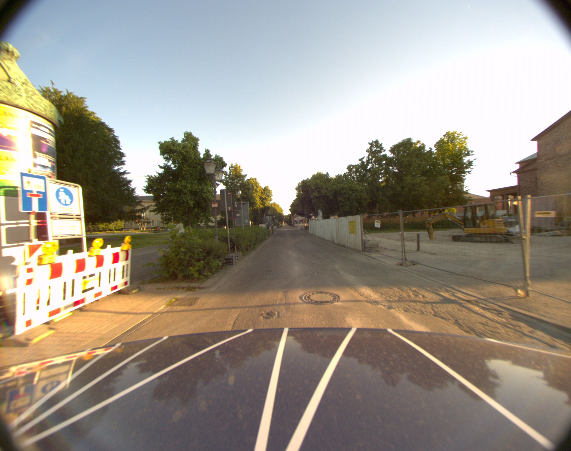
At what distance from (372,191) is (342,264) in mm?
28549

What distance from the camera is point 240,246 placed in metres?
9.08

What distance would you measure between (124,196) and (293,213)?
1600 inches

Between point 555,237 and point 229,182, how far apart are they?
46.4 meters

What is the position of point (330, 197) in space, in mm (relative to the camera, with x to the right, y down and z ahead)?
(6678, -4581, 30700)

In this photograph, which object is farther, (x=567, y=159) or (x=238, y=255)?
(x=567, y=159)

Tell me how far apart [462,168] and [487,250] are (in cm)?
4850

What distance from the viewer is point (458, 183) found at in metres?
47.2

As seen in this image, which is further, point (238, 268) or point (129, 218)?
point (129, 218)

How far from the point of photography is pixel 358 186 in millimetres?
28367

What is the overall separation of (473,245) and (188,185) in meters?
24.2

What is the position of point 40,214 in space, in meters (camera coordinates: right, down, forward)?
(-4.24, -0.23, 3.46)

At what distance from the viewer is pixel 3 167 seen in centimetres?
369

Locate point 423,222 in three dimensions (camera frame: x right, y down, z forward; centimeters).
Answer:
(2198, -86, 3226)

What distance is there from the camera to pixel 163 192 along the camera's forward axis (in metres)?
22.7

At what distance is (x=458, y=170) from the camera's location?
46.3 m

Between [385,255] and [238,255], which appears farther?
[385,255]

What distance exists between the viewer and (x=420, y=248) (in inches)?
450

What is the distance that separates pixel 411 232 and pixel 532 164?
4136 cm

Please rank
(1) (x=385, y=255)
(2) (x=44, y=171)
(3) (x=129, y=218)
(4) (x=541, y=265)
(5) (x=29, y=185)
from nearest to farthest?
(5) (x=29, y=185) → (2) (x=44, y=171) → (4) (x=541, y=265) → (1) (x=385, y=255) → (3) (x=129, y=218)

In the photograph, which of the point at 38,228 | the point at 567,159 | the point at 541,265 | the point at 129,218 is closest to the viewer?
the point at 38,228

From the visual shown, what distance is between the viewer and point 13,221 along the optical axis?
150 inches

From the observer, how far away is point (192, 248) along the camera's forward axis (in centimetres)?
604
